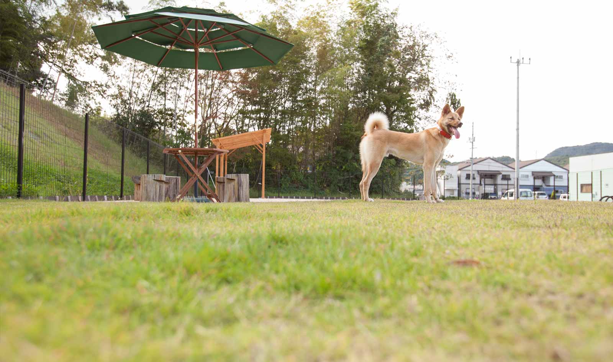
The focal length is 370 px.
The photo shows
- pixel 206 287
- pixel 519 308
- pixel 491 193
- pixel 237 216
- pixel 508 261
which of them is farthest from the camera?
pixel 491 193

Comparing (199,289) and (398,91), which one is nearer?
(199,289)

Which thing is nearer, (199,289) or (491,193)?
(199,289)

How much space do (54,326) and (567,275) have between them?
1.62 m

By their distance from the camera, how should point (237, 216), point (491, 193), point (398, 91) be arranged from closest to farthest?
1. point (237, 216)
2. point (398, 91)
3. point (491, 193)

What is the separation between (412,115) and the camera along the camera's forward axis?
1841cm

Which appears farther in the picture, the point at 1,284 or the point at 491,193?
the point at 491,193

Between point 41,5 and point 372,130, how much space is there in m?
17.0

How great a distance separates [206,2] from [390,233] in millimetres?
16184

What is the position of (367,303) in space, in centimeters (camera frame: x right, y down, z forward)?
(20, 39, 120)

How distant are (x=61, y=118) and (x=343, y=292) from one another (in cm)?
746

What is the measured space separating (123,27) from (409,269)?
567 centimetres

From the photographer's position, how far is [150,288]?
4.03 feet

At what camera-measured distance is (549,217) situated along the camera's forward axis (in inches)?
128

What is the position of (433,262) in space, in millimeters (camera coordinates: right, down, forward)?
(538, 349, 1591)

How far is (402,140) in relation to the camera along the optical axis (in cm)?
668

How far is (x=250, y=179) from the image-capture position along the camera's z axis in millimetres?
16312

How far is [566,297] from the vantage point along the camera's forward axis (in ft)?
3.82

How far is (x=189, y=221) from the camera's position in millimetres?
2730

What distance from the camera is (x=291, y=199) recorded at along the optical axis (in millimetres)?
13797

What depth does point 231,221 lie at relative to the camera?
2.74m

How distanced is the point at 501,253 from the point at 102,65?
20.5 m

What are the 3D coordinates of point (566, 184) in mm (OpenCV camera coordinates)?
(42598, 502, 61312)
